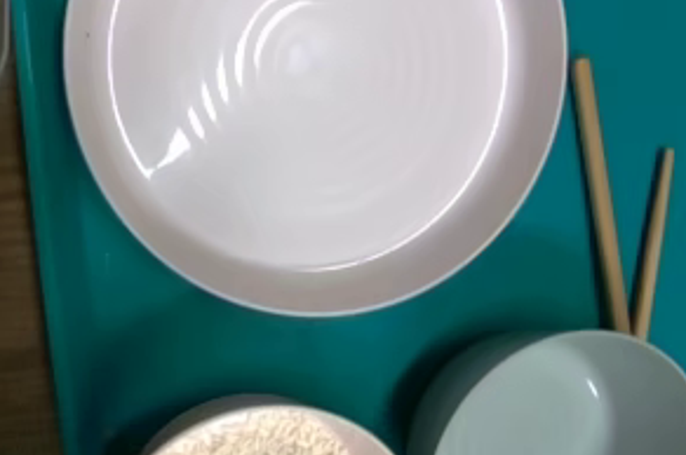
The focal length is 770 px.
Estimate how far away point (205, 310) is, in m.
0.297
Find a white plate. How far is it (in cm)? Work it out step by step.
Pixel: (318, 19)
Edge pixels: (66, 59), (565, 59)
Apparent span = 565 - 66 = 499 px
Real span ≈ 18.7 cm
Depth = focal length × real span / apparent span = 770 × 18.7 / 499 = 28.9 cm
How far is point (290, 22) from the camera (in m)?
0.285
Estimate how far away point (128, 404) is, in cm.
29.6
